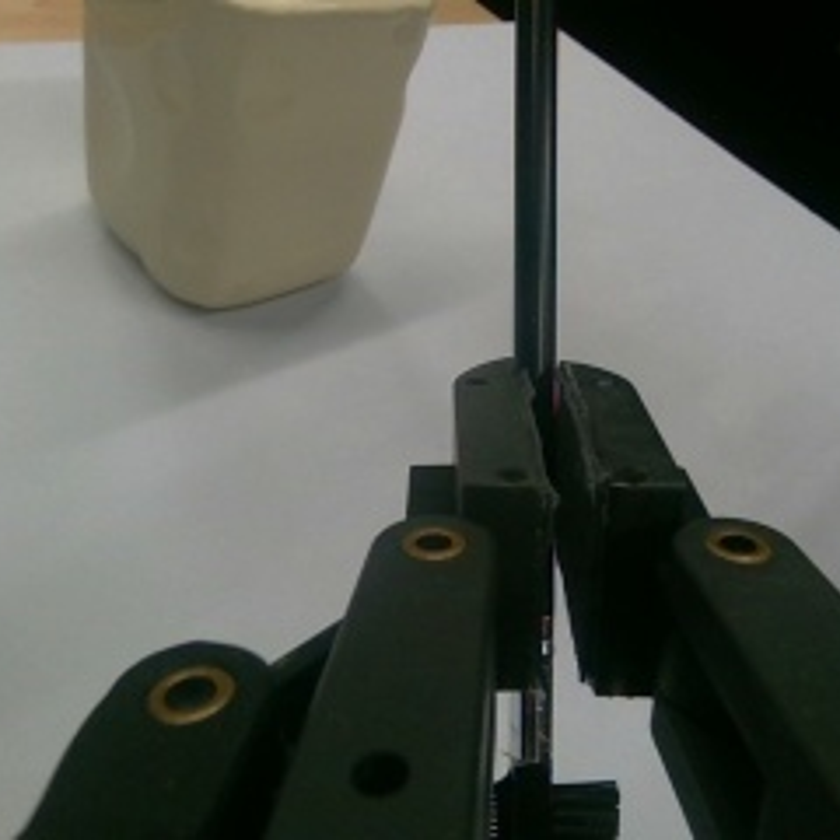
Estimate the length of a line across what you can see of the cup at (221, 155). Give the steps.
Real size ≈ 10.0 cm
Edge pixels: (85, 155), (390, 155)
Size in the image = 390 − 85 = 305 px
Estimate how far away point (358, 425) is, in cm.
25.3
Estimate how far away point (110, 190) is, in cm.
25.1
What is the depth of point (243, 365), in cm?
25.3
